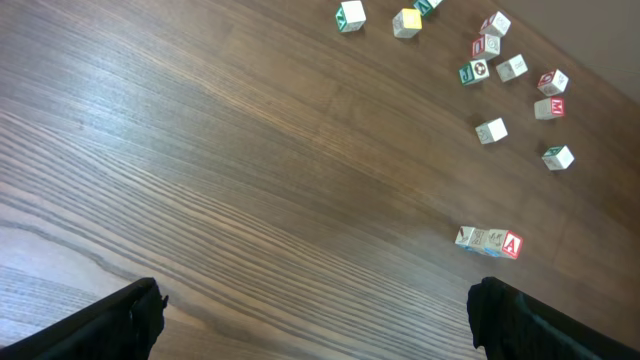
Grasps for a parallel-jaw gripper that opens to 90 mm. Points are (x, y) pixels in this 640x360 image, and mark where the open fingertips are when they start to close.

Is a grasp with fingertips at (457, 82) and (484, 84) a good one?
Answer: Yes

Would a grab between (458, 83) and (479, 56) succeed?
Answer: No

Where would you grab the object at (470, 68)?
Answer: [[458, 61], [479, 87]]

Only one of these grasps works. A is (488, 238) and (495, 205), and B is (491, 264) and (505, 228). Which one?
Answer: B

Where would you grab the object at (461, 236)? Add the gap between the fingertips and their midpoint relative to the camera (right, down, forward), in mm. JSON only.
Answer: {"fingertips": [[489, 259], [497, 226]], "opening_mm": 49, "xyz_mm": [243, 87, 454]}

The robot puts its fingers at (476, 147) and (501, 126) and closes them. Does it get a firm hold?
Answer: Yes

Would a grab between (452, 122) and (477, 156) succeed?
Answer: No

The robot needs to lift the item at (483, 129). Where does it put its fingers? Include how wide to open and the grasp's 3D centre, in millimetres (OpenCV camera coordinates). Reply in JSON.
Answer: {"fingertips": [[473, 116], [497, 149]], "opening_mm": 70, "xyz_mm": [272, -79, 531]}

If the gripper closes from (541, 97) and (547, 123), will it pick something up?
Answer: Yes

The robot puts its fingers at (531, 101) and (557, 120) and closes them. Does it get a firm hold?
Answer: Yes

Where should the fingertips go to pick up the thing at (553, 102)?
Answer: [[536, 99], [553, 121]]

